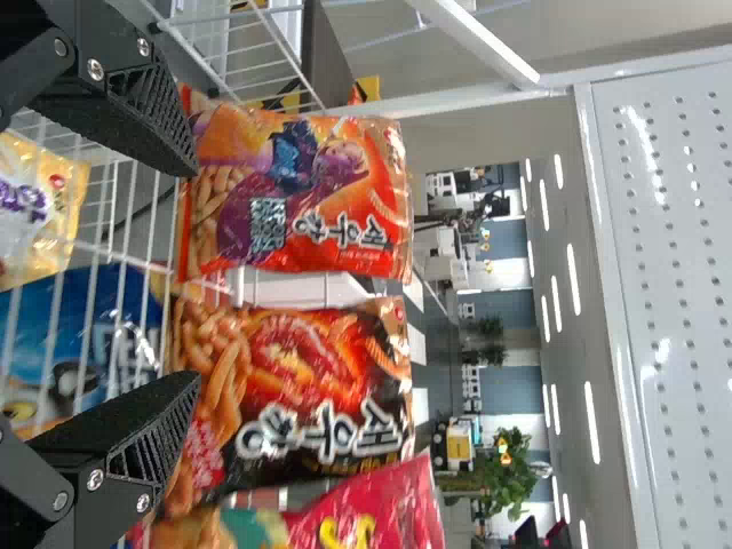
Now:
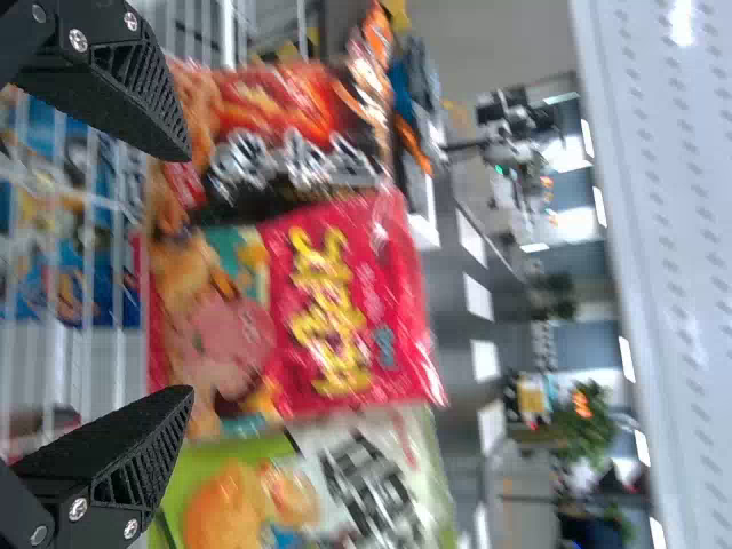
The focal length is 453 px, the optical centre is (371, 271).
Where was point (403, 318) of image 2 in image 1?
out of view
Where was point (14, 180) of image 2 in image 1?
out of view
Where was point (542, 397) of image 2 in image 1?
[468, 443]
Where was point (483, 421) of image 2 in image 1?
hidden
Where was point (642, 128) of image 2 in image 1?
[669, 443]
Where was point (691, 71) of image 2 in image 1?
[714, 396]
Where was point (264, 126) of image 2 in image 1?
[295, 394]
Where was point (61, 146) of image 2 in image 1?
[46, 370]
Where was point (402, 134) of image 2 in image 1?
hidden
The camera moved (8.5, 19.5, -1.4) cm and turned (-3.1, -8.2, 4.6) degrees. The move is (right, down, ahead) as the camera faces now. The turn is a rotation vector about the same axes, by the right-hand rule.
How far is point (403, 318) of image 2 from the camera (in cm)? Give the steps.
In image 1: out of view, so can't triangulate
Depth by eye ≈ 35.4 cm
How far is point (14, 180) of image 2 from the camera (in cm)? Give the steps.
In image 1: out of view, so can't triangulate
Depth by eye ≈ 41.2 cm
